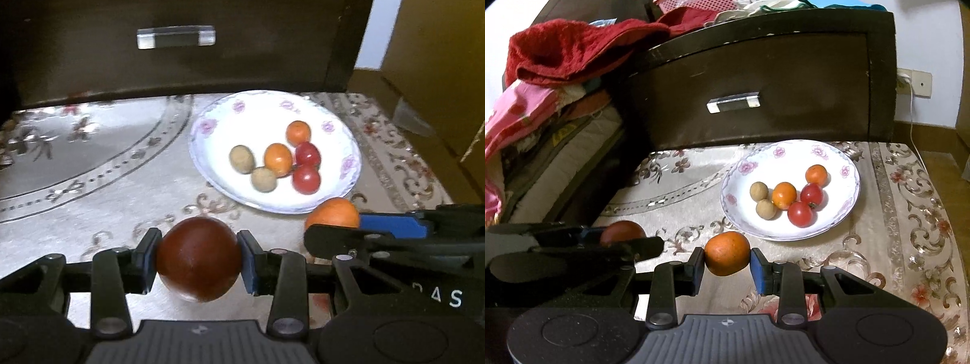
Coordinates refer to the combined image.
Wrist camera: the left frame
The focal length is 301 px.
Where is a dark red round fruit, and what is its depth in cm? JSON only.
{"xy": [198, 259], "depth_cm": 11.7}
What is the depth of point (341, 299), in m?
0.071
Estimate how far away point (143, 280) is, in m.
0.100
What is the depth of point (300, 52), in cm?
37.5
